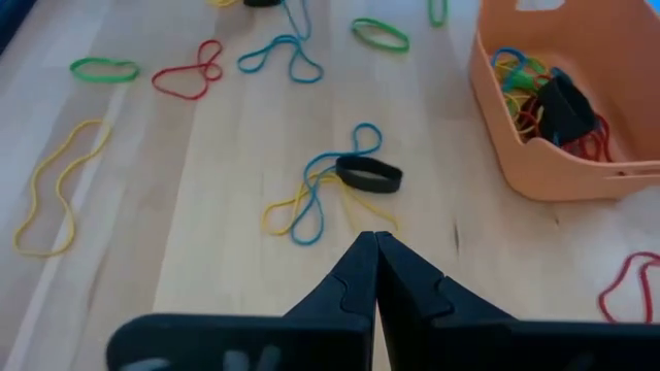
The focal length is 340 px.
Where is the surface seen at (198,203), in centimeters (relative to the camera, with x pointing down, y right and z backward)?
(1.3, -11.7, -28.9)

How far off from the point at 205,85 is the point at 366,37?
0.191m

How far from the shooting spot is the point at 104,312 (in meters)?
0.245

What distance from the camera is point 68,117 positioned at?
335 mm

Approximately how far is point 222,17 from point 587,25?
1.318 ft

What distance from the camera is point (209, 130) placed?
1.073 feet

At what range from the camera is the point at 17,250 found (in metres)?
0.268

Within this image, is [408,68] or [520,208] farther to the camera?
[408,68]

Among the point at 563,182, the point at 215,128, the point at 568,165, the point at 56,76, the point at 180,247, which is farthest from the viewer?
the point at 56,76

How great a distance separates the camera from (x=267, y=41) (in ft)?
1.282

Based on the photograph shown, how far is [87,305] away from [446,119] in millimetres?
347

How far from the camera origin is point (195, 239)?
0.273 metres

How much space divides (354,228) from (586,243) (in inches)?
7.46

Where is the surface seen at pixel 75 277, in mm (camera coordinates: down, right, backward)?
(69, -201, -258)

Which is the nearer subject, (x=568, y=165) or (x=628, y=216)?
(x=568, y=165)

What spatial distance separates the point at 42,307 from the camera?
0.811ft

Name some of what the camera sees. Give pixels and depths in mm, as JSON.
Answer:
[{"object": "bin", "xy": [536, 175], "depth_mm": 252}]

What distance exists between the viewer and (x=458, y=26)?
40.3 centimetres
